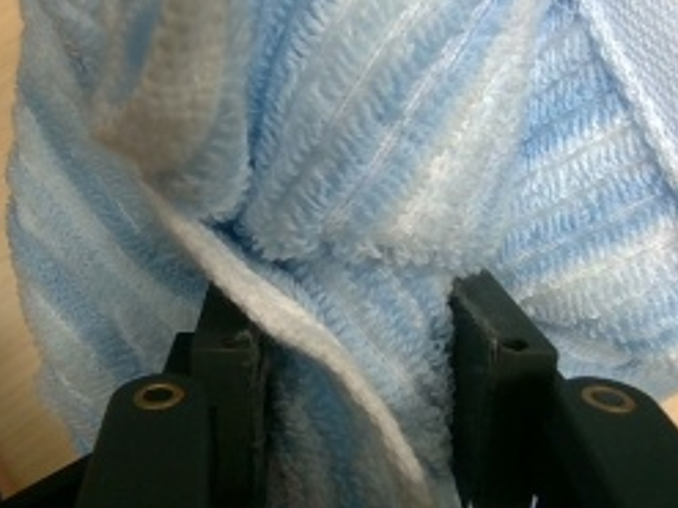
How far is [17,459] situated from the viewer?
0.24 meters

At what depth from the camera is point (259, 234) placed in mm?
88

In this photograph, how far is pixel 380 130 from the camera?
0.08m

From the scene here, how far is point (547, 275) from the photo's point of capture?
97 millimetres

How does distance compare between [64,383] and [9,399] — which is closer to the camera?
[64,383]

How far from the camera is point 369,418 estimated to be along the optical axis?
79mm

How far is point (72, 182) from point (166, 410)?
0.159 feet

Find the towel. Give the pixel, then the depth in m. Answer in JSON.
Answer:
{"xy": [371, 168], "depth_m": 0.085}

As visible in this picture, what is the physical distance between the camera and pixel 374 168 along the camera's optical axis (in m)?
0.09

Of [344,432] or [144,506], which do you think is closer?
[144,506]

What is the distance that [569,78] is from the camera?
0.307ft

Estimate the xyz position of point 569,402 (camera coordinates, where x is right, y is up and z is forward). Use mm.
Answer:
(27, -17, 71)

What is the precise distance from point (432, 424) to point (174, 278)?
45mm

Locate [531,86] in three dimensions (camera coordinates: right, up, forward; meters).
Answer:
(0.029, 0.025, 0.094)

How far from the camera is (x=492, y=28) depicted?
8.7 centimetres

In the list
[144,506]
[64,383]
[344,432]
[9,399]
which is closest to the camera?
[144,506]

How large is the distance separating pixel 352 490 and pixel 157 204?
1.98 inches

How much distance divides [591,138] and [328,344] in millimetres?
52
